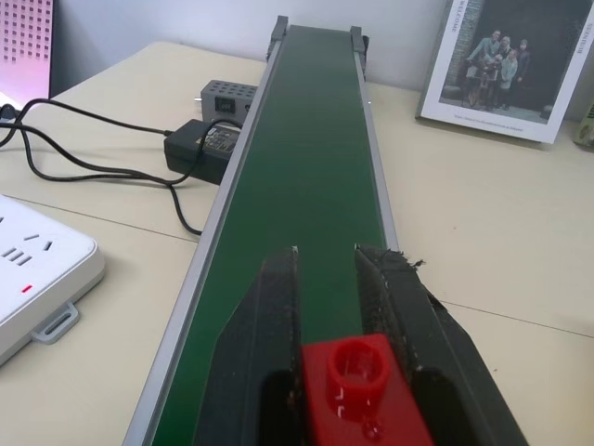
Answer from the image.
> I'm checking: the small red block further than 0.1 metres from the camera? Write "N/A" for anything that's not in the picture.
no
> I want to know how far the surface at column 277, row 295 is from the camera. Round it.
about 0.07 metres
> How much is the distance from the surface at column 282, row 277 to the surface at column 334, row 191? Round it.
about 0.15 metres
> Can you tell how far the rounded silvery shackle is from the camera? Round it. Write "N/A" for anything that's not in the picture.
N/A
